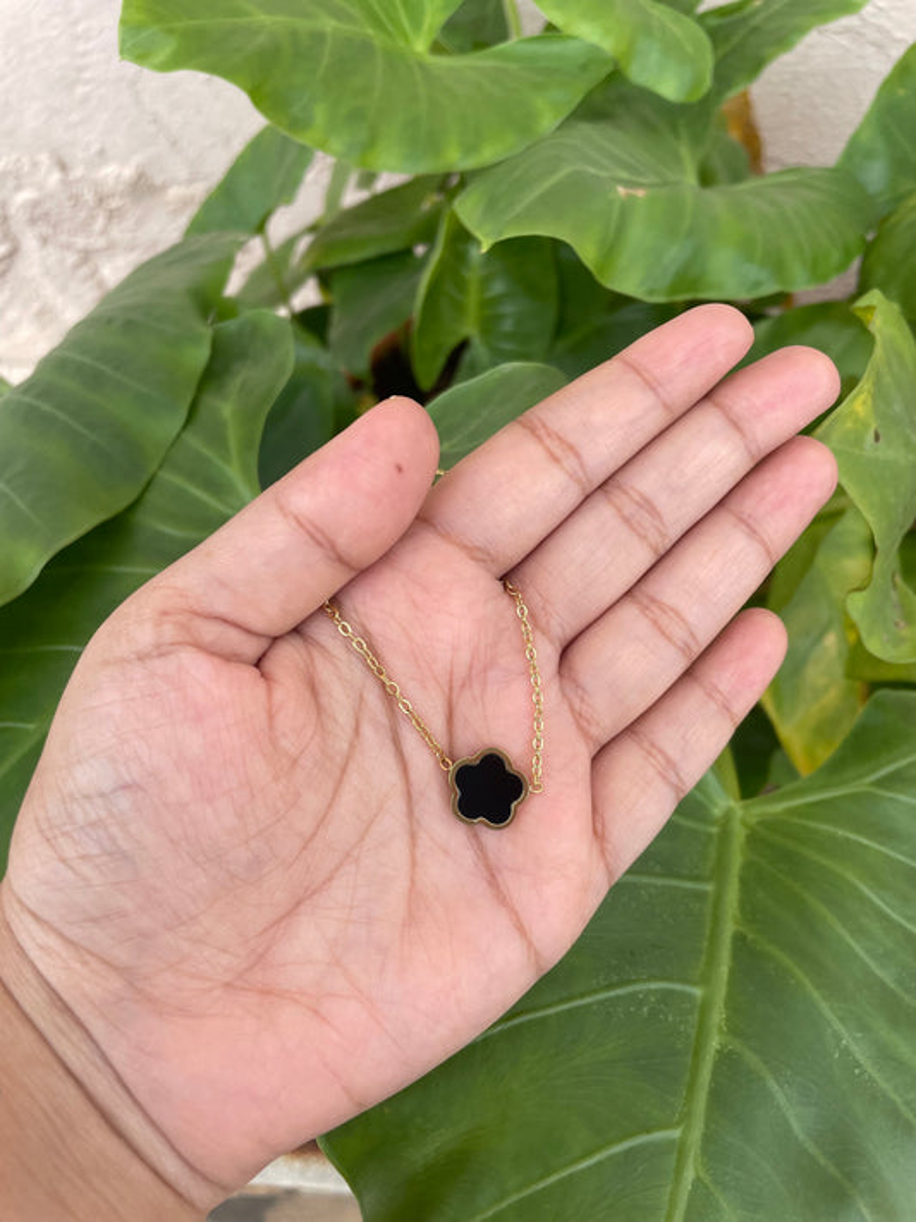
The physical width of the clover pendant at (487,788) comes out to 1.3 centimetres.
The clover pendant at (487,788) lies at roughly 29.1 centimetres from the camera.
